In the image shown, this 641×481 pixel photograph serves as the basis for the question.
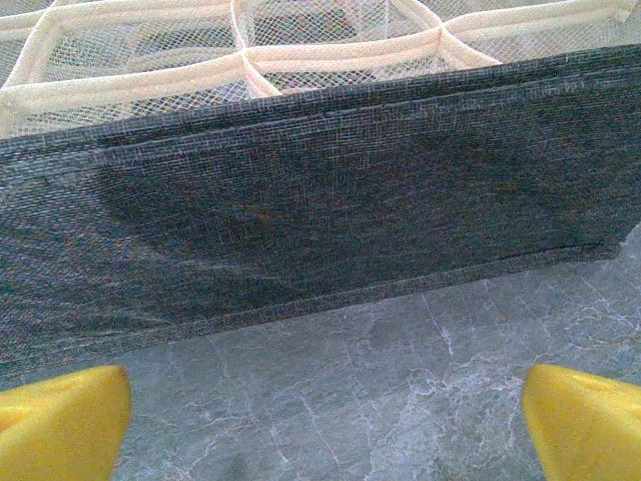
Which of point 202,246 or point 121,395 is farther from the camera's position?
point 202,246

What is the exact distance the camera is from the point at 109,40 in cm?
17.9

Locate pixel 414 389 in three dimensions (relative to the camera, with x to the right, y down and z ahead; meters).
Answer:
(0.035, 0.059, 0.151)

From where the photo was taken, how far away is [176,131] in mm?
87

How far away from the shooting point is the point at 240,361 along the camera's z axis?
16.0 centimetres

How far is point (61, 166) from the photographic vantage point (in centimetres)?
8.7

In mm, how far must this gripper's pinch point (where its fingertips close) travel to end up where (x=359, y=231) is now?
54

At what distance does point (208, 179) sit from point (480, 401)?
4.97 inches

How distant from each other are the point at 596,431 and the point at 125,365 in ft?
0.527

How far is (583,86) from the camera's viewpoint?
0.327ft

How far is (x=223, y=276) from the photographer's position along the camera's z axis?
0.135 meters

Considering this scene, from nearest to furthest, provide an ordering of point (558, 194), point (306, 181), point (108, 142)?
point (108, 142)
point (306, 181)
point (558, 194)

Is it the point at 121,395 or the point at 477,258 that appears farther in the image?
the point at 477,258

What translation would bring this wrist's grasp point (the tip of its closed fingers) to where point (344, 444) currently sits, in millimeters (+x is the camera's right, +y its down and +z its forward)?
(7, 39, 47)

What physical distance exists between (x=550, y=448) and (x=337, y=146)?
3.27 inches

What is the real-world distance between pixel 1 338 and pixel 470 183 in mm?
169

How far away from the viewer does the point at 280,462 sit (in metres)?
0.137

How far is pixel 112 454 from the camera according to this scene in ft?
0.286

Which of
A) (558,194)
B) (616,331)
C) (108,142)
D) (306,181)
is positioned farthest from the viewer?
(616,331)

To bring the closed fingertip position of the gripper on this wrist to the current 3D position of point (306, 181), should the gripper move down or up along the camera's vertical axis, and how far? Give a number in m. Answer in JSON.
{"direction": "up", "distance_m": 0.050}

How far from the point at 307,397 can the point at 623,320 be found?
0.448ft

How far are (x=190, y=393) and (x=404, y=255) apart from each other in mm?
99

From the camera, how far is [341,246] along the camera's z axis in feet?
0.444

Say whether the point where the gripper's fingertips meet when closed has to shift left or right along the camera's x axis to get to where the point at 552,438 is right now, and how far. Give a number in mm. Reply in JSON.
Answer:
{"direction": "right", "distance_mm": 48}

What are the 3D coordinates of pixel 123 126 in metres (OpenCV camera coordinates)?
(-0.043, -0.024, 0.084)

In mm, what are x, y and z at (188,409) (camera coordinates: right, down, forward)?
(-52, 66, 149)

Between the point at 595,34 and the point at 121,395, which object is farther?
the point at 595,34
